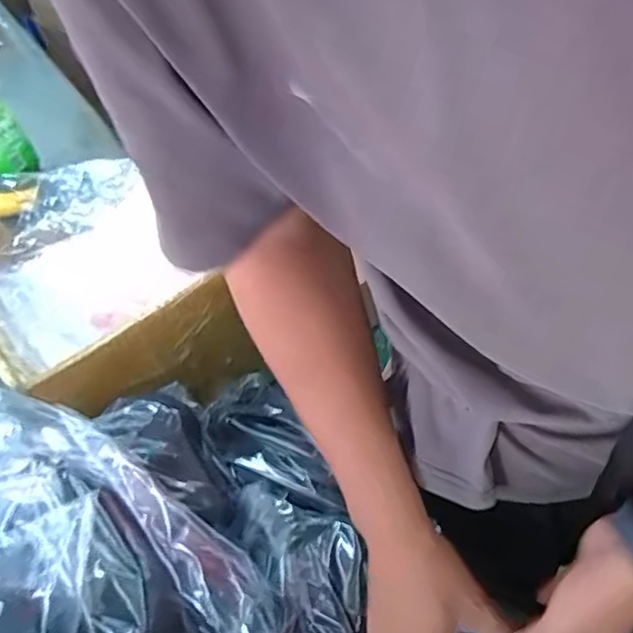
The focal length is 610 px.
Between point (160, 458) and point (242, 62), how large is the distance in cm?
44.9

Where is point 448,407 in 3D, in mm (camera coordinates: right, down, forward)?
(103, 68, 445)

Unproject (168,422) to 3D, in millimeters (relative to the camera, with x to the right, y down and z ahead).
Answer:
(-133, 101, 617)

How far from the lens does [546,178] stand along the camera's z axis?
0.746 feet

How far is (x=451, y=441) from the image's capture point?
0.448 m

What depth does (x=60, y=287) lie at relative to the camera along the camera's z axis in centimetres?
96.0

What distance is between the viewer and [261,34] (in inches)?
8.53

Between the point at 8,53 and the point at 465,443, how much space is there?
5.654ft

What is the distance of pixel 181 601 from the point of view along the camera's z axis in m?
0.504

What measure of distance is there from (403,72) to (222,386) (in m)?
0.588

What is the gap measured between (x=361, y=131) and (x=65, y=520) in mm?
387

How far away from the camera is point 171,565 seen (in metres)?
0.518

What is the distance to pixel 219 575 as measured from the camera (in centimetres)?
54.2

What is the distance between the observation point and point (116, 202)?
3.209 ft

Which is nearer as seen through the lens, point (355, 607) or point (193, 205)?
point (193, 205)

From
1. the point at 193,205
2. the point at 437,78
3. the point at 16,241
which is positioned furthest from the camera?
the point at 16,241

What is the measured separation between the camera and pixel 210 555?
1.790 ft

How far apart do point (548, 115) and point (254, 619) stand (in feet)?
1.514

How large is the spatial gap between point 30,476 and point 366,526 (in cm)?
27.8

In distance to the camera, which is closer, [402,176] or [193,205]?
[402,176]

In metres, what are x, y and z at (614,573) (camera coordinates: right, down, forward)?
(0.199, 0.171, 0.376)

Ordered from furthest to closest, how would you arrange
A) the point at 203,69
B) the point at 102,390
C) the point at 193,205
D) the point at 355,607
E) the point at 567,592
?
the point at 102,390 → the point at 355,607 → the point at 567,592 → the point at 193,205 → the point at 203,69
